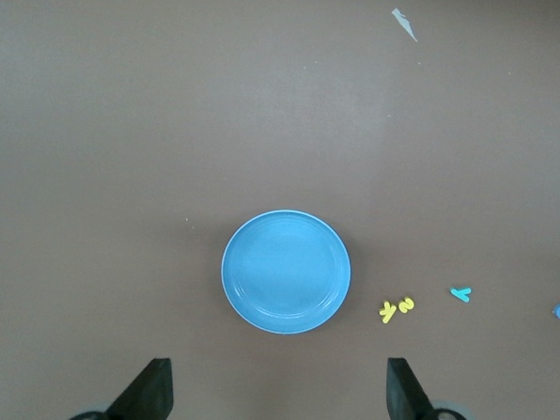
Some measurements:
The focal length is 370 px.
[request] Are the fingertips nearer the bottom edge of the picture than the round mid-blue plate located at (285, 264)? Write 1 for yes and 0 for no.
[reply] 1
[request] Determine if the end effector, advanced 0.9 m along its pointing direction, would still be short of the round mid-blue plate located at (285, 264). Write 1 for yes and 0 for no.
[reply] 0
